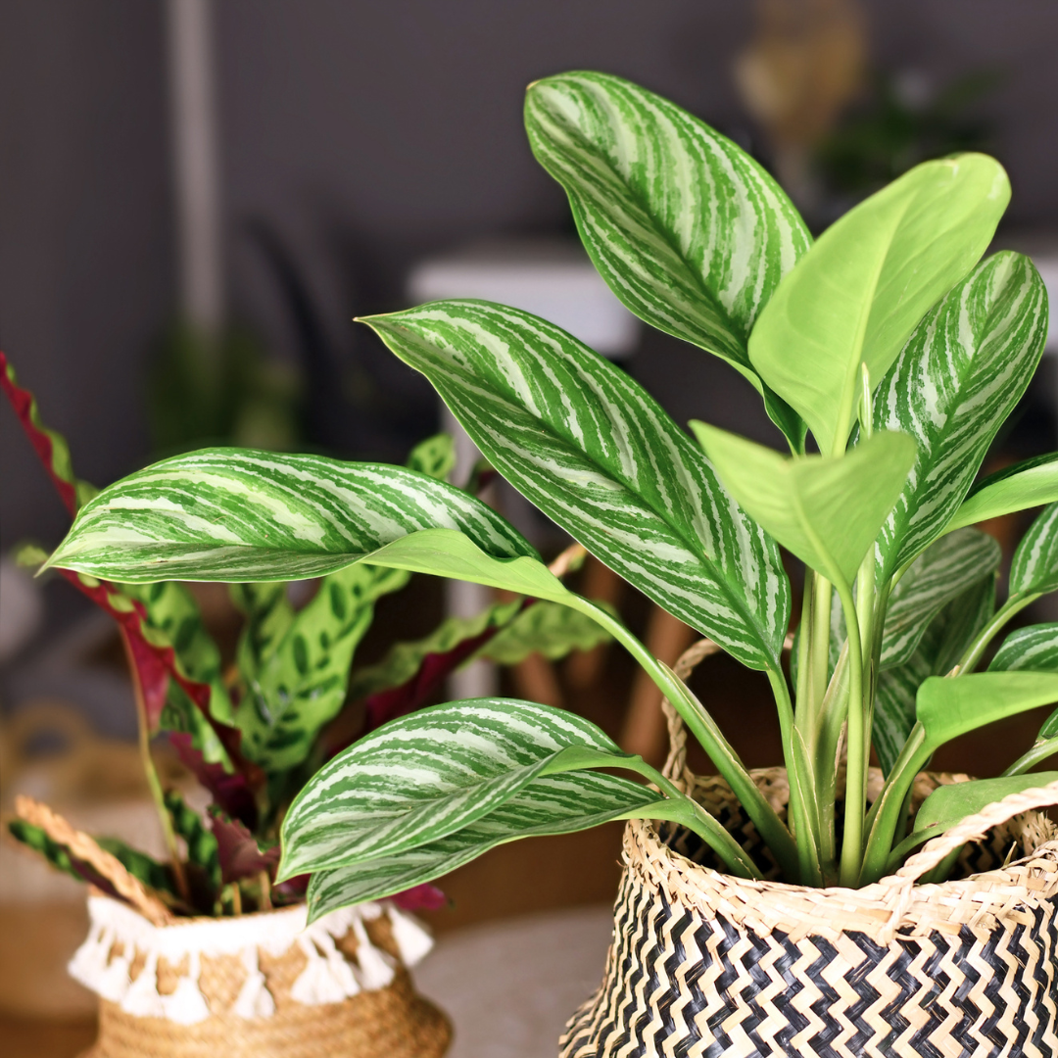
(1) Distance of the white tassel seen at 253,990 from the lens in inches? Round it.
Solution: 34 inches from the camera.
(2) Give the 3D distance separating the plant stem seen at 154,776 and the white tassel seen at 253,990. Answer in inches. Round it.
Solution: I get 5 inches.
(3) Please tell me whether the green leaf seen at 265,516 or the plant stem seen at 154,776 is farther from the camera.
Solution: The plant stem lies farther out.
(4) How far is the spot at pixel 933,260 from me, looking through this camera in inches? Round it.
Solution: 26 inches from the camera.
